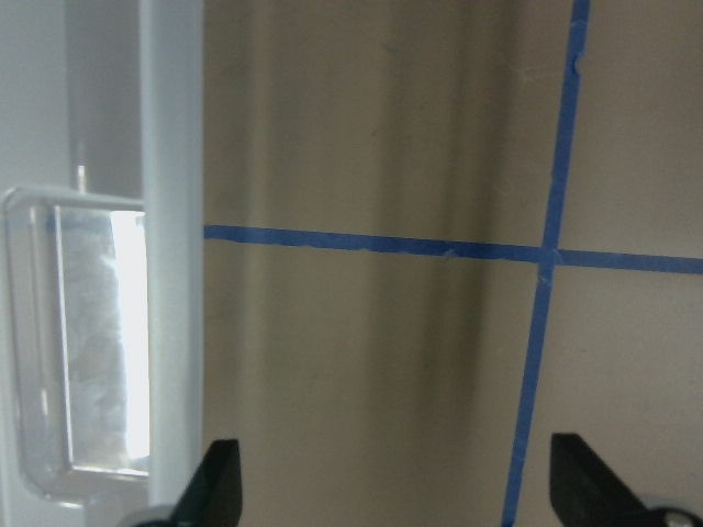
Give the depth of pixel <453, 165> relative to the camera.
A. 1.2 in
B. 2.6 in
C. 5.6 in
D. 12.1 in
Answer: D
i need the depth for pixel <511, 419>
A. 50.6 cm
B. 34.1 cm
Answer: B
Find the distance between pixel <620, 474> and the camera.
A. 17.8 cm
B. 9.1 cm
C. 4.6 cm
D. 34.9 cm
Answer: D
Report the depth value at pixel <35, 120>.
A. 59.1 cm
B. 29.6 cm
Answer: B
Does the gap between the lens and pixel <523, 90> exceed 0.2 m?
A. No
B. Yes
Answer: B
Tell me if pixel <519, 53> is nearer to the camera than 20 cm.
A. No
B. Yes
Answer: A
